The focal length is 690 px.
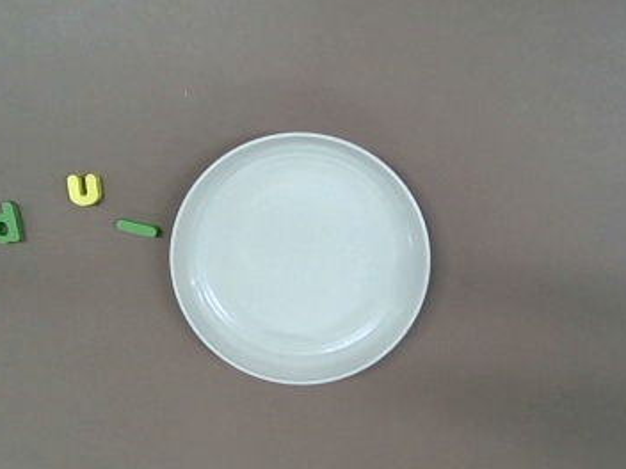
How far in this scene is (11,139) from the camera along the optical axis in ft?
1.807

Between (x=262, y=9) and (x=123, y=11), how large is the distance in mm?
105

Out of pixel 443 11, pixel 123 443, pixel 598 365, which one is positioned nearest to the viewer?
pixel 443 11

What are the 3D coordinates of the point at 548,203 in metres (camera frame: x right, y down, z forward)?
(0.182, -0.024, 0.530)

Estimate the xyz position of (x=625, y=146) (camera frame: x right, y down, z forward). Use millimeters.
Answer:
(236, -66, 519)

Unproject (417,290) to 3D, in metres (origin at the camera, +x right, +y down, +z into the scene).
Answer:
(0.081, 0.044, 0.531)

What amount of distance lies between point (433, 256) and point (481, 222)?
0.149 feet

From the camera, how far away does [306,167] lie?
1.746ft

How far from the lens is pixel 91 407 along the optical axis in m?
0.592

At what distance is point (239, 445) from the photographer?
0.585 m

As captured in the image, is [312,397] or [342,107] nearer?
[342,107]

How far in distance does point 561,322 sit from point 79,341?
0.399 metres

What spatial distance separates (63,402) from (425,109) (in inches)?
15.45

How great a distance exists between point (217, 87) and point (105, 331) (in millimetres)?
223

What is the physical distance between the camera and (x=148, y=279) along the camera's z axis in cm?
56.7

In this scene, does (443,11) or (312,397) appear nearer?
(443,11)

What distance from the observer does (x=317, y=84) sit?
0.527 meters

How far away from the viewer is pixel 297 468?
583 mm

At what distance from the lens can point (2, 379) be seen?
59.3 centimetres

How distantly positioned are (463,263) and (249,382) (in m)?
0.202

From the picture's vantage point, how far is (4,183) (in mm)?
558

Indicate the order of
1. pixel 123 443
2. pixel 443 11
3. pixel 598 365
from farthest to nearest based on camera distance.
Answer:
pixel 123 443, pixel 598 365, pixel 443 11
